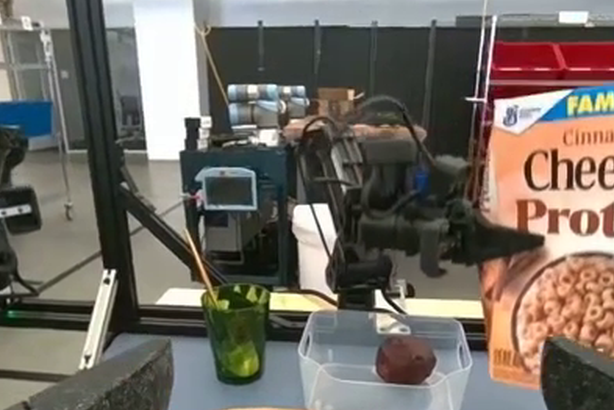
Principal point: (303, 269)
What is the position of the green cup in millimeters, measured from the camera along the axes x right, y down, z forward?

(-93, 48, 679)

